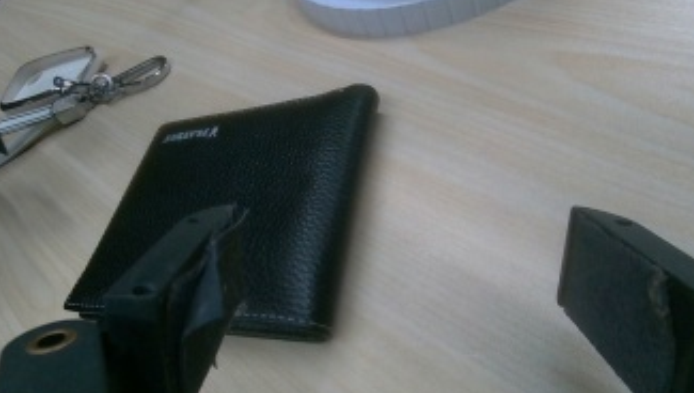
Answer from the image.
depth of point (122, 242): 19.0 centimetres
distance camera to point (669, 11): 17.0 centimetres
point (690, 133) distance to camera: 14.3 centimetres
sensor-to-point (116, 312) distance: 6.4 centimetres
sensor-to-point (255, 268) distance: 15.6 centimetres
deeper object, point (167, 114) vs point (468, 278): point (167, 114)
